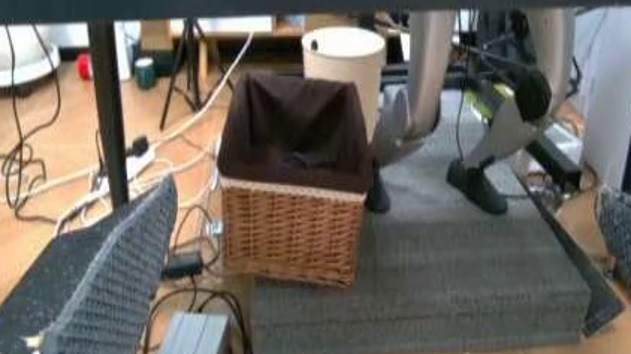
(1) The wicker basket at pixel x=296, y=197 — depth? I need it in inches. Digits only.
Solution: 39.2
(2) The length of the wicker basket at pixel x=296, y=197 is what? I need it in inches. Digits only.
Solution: 11.4
